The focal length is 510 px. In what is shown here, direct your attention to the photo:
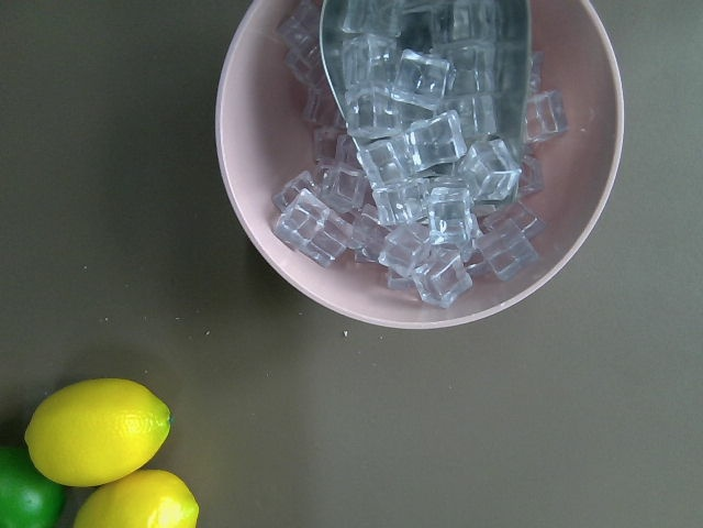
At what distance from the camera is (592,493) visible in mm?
376

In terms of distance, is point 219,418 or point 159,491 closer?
point 159,491

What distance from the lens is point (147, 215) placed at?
1.172ft

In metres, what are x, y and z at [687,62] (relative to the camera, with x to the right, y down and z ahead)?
(0.222, -0.133, 0.336)

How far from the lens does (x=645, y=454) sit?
1.218ft

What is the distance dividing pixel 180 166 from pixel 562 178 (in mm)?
249

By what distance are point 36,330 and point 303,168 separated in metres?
0.23

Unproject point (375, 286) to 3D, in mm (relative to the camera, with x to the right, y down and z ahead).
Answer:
(13, 15, 306)

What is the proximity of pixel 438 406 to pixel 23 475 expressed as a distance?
0.952 ft

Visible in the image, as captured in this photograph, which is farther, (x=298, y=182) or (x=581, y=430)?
(x=581, y=430)

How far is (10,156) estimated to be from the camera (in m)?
0.35

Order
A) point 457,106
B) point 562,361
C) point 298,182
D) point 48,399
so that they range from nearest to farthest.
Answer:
point 457,106, point 298,182, point 48,399, point 562,361

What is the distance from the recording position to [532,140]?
29.6 cm

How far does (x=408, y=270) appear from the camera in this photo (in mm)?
284

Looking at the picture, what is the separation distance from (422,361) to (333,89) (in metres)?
0.20

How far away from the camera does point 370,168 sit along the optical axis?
0.27 meters

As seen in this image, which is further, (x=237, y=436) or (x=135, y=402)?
(x=237, y=436)

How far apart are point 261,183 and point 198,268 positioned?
0.10m

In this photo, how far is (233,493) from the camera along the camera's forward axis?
1.252ft

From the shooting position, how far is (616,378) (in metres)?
0.36

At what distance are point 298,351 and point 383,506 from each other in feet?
0.44

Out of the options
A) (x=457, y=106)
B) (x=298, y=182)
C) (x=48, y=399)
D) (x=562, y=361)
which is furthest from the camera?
(x=562, y=361)

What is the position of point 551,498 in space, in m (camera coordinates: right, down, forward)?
(0.148, 0.176, 0.377)
